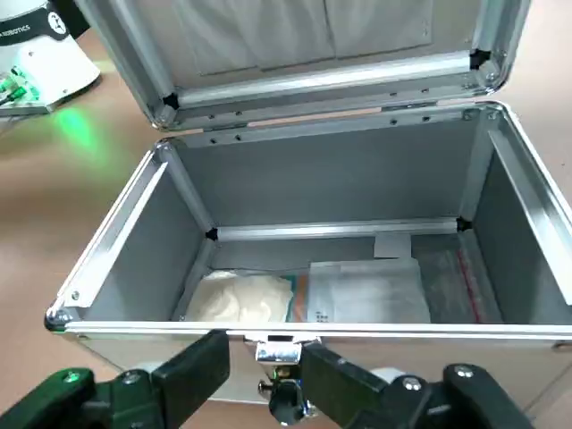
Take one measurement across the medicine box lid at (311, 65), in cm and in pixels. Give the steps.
Real span: about 25.3 cm
Endpoints: (116, 65), (511, 65)
Span in the image = 511 - 116 = 395 px
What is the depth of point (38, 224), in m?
0.426
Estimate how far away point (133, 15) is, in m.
0.232
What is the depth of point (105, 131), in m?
0.564
